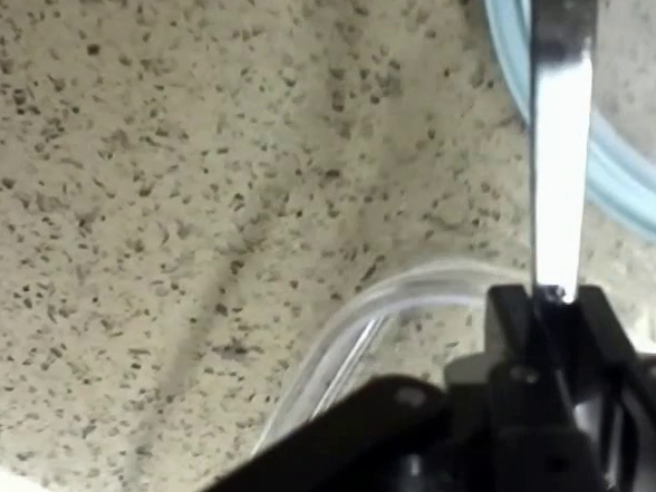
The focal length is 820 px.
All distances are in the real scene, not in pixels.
how far away is pixel (x=441, y=277) from pixel (x=261, y=129)

Approximately 74 mm

Less than 100 mm from the camera: is that where pixel (x=213, y=35) is?

No

Could you estimate how far pixel (x=261, y=129) is from the camera?

Approximately 263 mm

please estimate depth for pixel (x=460, y=473)

Approximately 119 mm

How far does the camera sit from pixel (x=441, y=277)?

Approximately 264 mm

How far back from the lens is pixel (x=60, y=211)?

Approximately 285 mm

How far does pixel (x=388, y=413) lie from the point of view of this shot?

Approximately 118 mm

What's the z-distance of pixel (x=307, y=176) from the camera?

Approximately 265 mm

